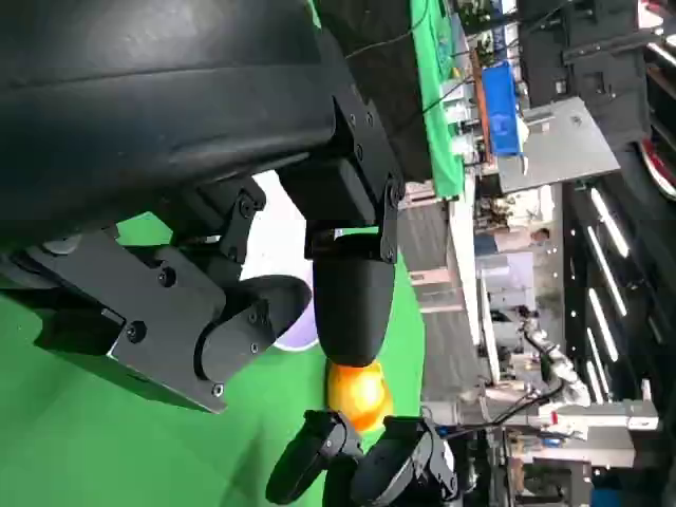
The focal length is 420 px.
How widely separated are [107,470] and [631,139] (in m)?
2.615

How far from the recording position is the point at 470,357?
2.543m

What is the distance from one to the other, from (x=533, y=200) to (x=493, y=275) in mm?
1224

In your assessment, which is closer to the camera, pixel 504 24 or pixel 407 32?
pixel 407 32

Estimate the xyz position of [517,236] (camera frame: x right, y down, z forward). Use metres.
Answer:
(2.507, -0.278, 6.007)

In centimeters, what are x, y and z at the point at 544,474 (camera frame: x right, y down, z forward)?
(143.6, 157.8, 294.2)

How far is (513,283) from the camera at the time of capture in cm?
608.0

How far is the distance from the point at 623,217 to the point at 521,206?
1261 mm

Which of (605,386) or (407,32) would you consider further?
(605,386)

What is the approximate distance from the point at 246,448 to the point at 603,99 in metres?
2.505

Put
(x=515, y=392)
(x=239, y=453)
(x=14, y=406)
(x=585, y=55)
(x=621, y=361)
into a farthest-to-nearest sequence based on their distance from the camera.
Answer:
(x=621, y=361) > (x=515, y=392) > (x=585, y=55) > (x=239, y=453) > (x=14, y=406)

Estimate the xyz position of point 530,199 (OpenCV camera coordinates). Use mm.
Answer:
(2623, -790, 5814)

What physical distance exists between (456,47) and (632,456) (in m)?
5.573

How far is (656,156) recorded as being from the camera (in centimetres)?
521.7

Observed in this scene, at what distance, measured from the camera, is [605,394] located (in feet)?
18.013

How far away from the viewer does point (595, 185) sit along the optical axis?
5.503 metres

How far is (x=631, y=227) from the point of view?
5333mm

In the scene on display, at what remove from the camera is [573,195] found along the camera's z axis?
562.1 centimetres

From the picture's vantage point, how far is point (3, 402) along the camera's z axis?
0.147 metres

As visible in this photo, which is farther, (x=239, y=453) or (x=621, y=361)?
(x=621, y=361)

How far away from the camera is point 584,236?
5613 mm

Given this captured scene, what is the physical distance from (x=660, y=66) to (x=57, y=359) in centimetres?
716.4

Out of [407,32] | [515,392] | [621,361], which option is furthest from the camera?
[621,361]
